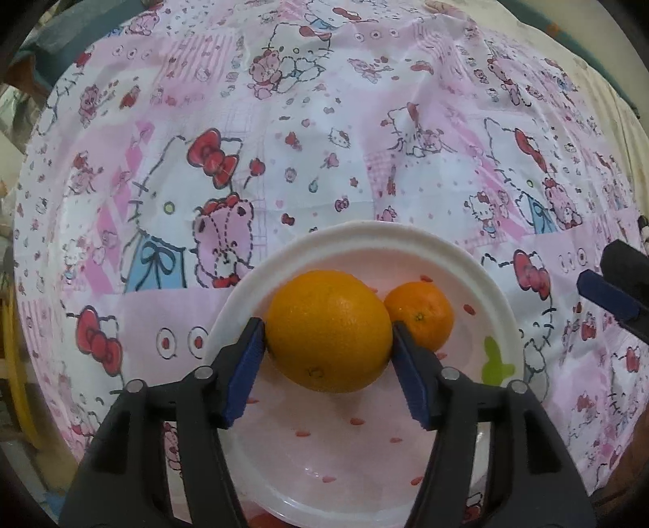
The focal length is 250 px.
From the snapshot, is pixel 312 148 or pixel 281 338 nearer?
pixel 281 338

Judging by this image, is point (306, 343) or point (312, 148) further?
point (312, 148)

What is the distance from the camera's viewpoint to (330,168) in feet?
0.525

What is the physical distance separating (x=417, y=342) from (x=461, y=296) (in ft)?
0.166

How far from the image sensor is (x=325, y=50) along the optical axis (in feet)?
0.658

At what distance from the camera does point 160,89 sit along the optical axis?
0.561 feet

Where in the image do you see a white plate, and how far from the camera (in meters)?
(466, 260), 0.143 meters

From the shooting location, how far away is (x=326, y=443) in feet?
0.404

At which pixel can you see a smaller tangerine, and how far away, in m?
[419, 315], 0.124 m

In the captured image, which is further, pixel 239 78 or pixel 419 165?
pixel 239 78

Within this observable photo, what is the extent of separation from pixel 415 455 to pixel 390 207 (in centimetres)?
17.2

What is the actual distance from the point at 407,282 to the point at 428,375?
74mm

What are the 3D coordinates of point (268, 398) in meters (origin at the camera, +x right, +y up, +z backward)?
(-0.033, -0.079, -0.126)

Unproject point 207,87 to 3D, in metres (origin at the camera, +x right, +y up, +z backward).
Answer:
(-0.123, 0.179, -0.191)

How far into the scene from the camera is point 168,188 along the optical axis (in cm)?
14.9

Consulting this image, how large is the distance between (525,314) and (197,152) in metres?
0.281

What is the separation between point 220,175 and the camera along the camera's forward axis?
0.155 metres

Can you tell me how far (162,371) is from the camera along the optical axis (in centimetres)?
11.6

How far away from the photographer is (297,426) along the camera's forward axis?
0.125 meters
